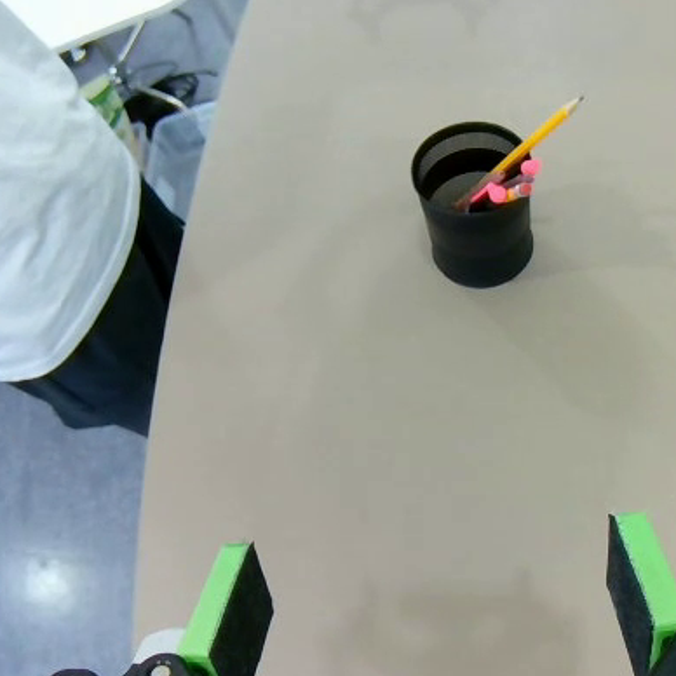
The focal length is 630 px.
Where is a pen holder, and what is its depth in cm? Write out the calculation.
Position in the image: (479, 246)
Endpoints: (461, 125), (485, 287)
Size in pixels = √((485 − 461)² + (287 − 125)²) = 164 px
Physical size ≈ 12.5 cm
Depth = focal length × physical size ÷ size in pixels = 630 × 12.5 ÷ 164 = 48.0 cm
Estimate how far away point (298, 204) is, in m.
0.553
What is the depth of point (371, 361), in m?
0.485
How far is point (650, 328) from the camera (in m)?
0.458
